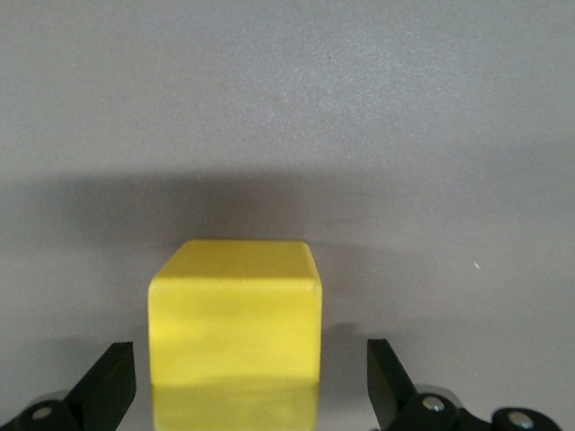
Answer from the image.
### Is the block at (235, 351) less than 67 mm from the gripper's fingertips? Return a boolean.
True

